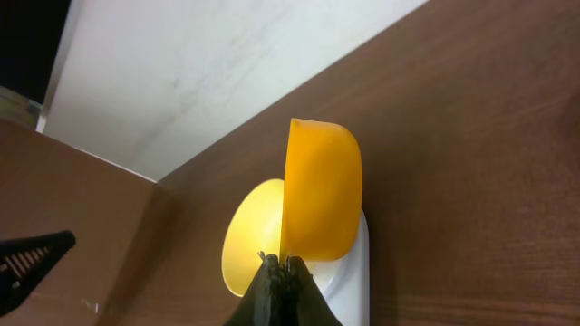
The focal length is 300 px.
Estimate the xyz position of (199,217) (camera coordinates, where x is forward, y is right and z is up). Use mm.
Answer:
(630, -187, -119)

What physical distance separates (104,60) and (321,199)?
0.66m

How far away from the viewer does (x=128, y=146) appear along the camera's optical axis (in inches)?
34.15

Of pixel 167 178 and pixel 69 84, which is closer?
pixel 69 84

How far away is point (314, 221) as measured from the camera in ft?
0.36

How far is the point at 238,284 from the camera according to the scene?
11.51 inches

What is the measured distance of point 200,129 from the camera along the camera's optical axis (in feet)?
2.46

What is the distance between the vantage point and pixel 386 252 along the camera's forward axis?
0.28m

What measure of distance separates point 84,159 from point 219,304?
76.3 cm

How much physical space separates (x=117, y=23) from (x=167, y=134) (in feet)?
1.05

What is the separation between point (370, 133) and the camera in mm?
369

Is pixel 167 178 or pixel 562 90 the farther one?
pixel 167 178

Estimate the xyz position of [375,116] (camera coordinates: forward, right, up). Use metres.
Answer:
(0.376, 0.113, 0.059)

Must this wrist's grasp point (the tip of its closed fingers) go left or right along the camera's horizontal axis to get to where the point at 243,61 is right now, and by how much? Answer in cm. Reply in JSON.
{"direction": "left", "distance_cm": 8.2}

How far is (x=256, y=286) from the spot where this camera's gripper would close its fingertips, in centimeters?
2.5

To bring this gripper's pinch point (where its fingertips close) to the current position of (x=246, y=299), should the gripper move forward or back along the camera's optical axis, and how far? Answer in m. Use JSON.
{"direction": "back", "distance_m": 0.029}

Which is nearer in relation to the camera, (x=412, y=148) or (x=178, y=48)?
(x=412, y=148)

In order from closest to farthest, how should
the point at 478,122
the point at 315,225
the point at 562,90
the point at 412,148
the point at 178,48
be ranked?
the point at 315,225
the point at 562,90
the point at 478,122
the point at 412,148
the point at 178,48

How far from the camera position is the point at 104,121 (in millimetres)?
782

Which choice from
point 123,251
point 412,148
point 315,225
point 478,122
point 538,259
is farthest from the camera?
point 123,251

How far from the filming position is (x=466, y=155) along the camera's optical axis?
0.864ft

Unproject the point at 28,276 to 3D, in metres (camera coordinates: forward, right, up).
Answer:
(0.300, -0.267, -0.118)

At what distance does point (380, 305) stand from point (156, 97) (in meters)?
0.62

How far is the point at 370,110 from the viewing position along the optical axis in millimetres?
390

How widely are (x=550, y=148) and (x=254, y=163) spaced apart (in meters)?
0.43

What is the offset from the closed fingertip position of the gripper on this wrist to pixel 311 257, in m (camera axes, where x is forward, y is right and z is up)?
(0.017, 0.009, -0.001)

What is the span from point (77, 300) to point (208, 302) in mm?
583
